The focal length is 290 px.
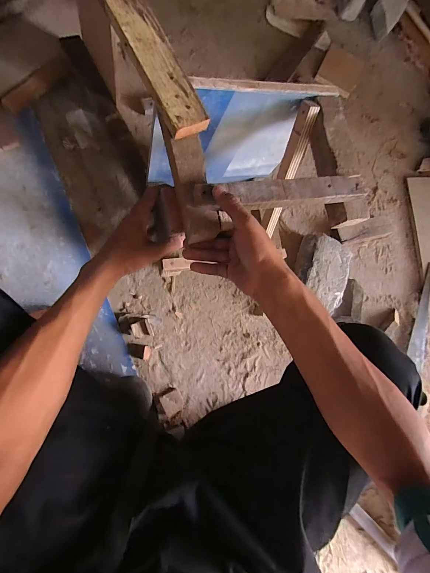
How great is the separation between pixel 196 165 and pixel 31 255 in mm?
451

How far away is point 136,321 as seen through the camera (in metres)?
0.651

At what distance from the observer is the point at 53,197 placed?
65.4cm

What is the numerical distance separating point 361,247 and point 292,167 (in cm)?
43.0

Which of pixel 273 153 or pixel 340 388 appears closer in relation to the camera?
pixel 340 388

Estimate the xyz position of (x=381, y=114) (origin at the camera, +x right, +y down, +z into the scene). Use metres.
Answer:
(0.510, -0.527, 0.900)

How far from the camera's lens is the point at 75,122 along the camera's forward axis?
2.242 feet

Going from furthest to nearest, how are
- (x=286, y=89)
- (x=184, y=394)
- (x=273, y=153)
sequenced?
1. (x=184, y=394)
2. (x=273, y=153)
3. (x=286, y=89)

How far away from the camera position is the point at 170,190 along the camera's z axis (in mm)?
397

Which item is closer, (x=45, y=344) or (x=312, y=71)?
(x=45, y=344)

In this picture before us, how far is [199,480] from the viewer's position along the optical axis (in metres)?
0.369

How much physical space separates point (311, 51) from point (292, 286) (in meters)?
0.874

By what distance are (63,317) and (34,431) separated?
0.113 metres

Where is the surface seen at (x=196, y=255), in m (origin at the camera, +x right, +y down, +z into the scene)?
(-0.025, -0.042, 0.394)

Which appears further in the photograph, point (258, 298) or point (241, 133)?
point (241, 133)

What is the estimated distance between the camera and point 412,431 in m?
0.282

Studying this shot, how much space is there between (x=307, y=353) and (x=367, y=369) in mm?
62

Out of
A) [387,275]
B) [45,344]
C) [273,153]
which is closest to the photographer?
[45,344]

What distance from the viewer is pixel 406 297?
2.682 feet

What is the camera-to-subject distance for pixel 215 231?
37.3cm

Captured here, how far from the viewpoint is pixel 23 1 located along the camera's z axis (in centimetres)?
66.1

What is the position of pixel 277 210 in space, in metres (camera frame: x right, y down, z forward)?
(0.123, -0.150, 0.578)

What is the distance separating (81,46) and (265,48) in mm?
496
